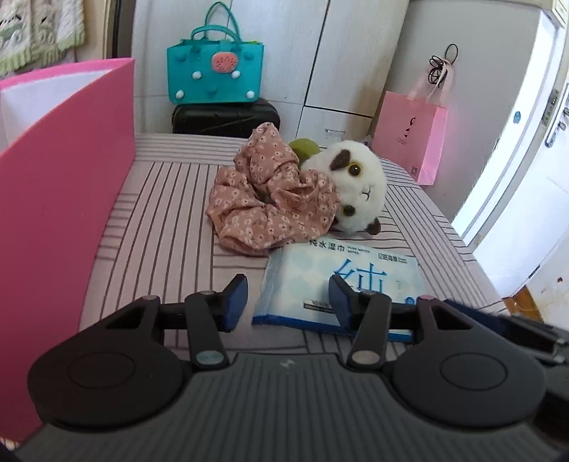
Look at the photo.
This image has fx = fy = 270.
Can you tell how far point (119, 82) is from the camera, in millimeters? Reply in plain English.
From the viewpoint of this photo, point (119, 82) is 164 millimeters away.
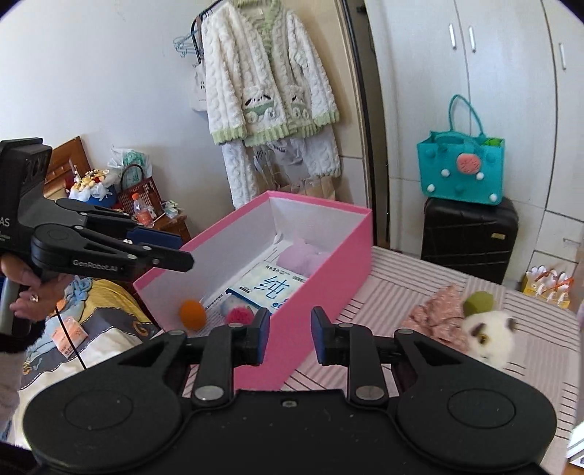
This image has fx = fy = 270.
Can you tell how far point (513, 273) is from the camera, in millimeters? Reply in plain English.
From the viewpoint of this photo, point (513, 273) is 903 millimeters away.
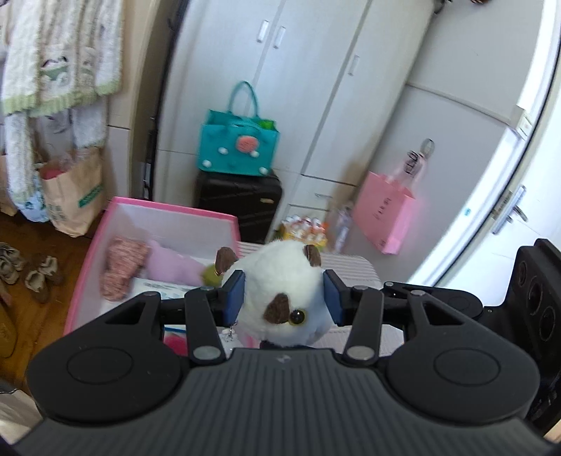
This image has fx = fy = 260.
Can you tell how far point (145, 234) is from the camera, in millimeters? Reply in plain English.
From the viewpoint of this photo, point (145, 234) is 405 millimeters away.
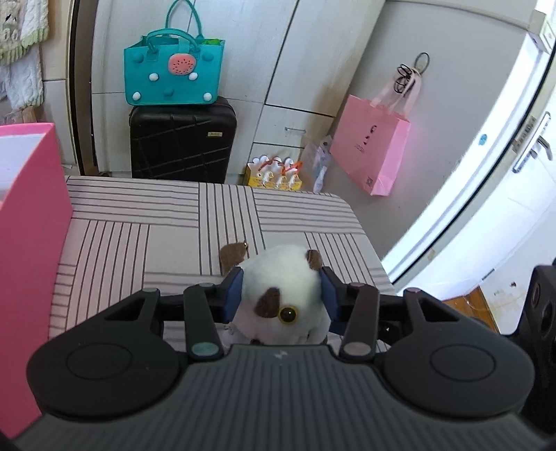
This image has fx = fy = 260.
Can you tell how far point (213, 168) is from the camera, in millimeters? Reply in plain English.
From the viewpoint of this photo, point (213, 168) is 881 millimeters away.
